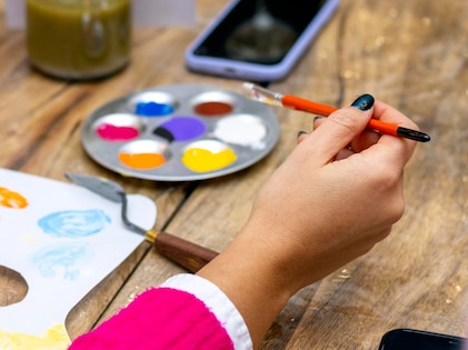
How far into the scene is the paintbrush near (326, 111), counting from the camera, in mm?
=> 919 mm
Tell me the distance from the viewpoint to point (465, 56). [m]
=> 1.145 m
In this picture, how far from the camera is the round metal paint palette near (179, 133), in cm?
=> 103.3 cm
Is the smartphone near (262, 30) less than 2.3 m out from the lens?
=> Yes
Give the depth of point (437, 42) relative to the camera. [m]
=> 1.165 m
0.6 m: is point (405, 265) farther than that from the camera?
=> Yes
